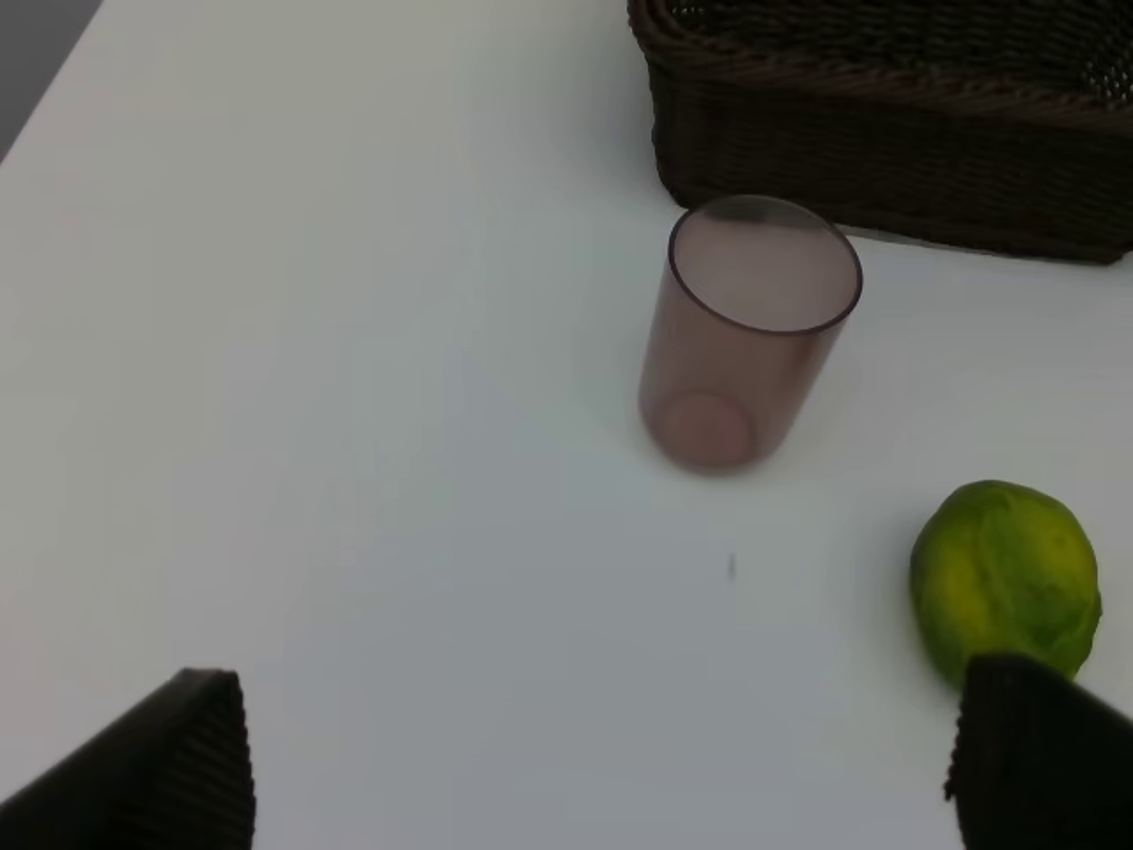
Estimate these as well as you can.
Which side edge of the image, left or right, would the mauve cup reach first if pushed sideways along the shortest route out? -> right
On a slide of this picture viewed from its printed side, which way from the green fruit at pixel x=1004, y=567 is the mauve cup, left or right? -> left
